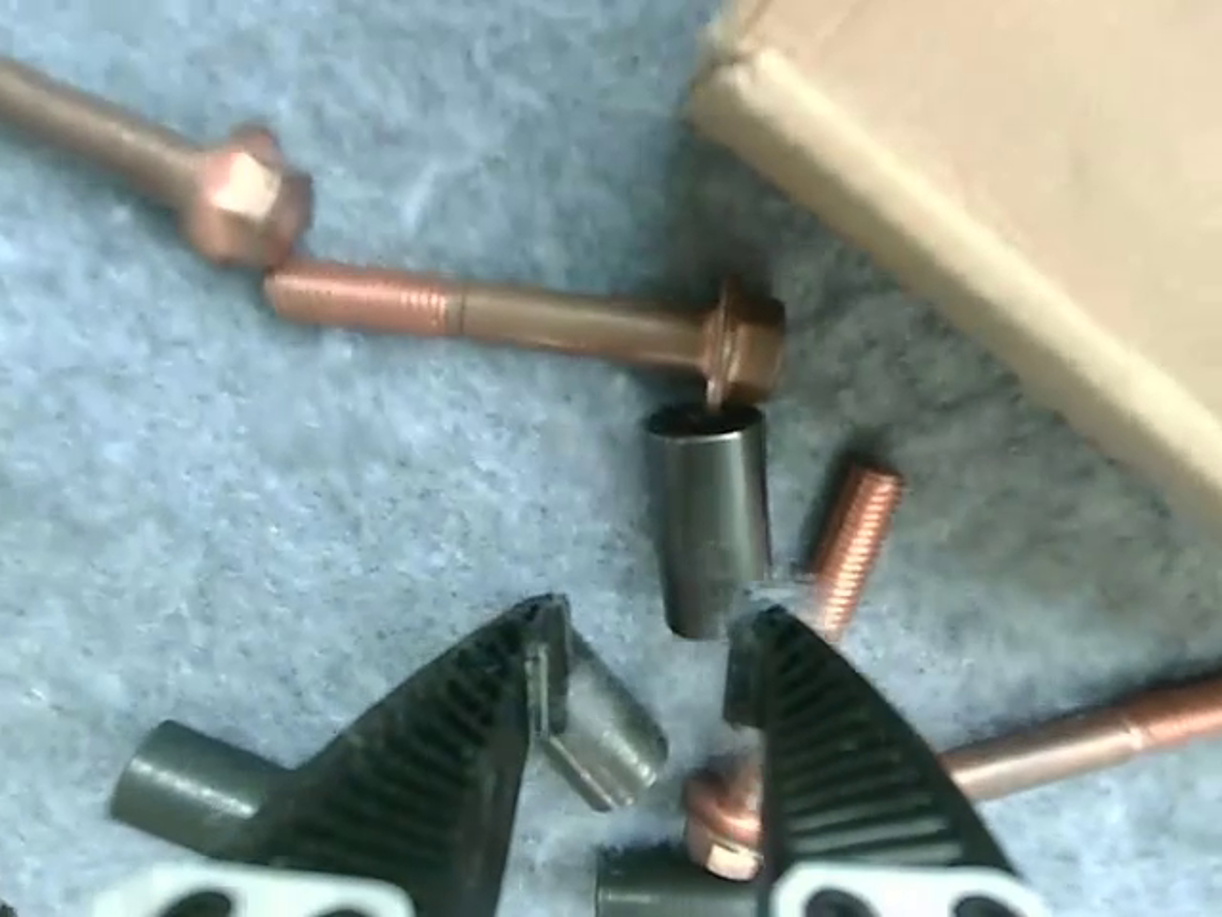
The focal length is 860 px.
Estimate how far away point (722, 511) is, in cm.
12.7
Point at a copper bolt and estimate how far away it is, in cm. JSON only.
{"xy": [728, 344], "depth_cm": 11.9}
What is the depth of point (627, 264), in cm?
13.1
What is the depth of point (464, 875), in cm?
8.4
